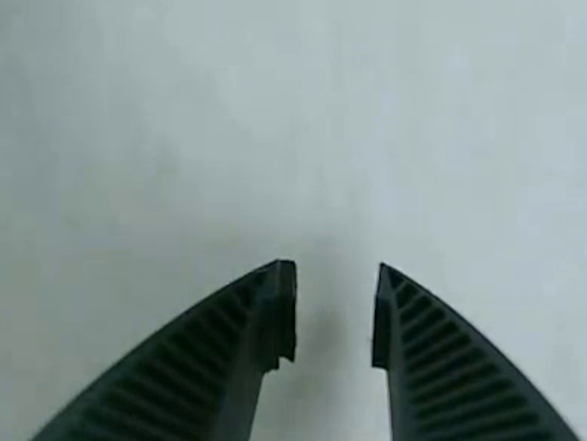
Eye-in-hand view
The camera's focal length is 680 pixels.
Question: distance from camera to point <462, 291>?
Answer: ~13.7 centimeters

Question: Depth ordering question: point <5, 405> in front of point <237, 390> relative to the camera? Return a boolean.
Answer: false

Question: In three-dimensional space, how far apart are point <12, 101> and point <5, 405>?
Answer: ~6.3 centimeters

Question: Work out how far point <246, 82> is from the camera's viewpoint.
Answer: ~14.4 centimeters

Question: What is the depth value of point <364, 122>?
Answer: ~14.1 centimeters

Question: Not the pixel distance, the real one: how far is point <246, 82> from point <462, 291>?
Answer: ~6.3 centimeters

